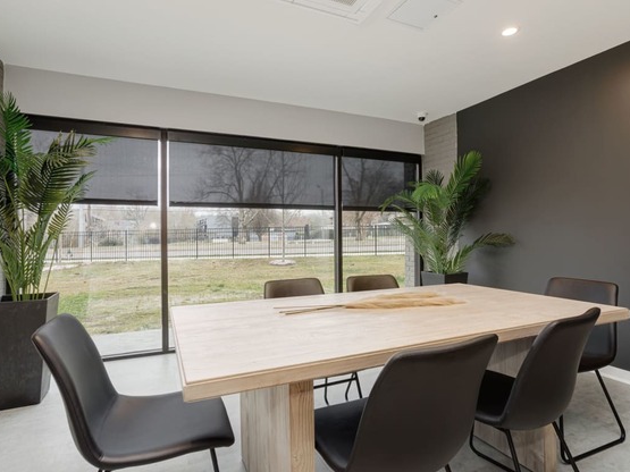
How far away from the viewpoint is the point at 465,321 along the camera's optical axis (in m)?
1.61

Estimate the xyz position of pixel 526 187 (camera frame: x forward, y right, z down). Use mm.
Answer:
(3728, 2158, -493)

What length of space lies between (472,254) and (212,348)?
12.5ft

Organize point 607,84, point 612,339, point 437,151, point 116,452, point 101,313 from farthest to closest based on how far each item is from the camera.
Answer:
point 437,151 > point 101,313 > point 607,84 > point 612,339 > point 116,452

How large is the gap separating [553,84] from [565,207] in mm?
1162

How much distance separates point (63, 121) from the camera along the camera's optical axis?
10.9 feet

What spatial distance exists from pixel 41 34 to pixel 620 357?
5131mm

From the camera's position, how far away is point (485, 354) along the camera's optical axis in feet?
3.59

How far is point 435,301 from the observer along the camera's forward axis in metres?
2.01

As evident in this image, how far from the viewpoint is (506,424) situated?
1.41 metres

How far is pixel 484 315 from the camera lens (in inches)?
67.5

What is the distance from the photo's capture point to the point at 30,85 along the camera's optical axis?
3199mm

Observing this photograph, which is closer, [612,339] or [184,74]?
[612,339]

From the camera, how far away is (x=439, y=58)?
310 cm

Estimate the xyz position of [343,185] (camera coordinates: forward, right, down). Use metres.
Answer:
(4.57, 0.35, -0.63)

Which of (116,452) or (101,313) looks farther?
(101,313)

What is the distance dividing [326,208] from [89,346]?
3258 millimetres

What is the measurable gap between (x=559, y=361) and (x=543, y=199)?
8.88 ft

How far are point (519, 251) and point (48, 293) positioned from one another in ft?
14.1

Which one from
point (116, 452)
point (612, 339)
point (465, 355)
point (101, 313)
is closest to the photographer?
point (465, 355)

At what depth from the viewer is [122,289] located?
3.64 m

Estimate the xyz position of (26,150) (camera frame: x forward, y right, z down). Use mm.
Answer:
(2572, -2012, -598)

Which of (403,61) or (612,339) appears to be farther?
(403,61)
